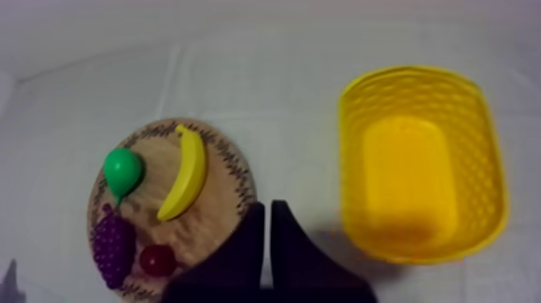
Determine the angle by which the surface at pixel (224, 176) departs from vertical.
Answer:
81°
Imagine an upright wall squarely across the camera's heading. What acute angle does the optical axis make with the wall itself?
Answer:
27°
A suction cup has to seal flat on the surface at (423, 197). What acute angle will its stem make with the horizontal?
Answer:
89°
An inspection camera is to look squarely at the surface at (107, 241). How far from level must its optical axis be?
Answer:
77°
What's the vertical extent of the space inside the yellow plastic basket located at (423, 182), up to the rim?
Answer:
9.8cm
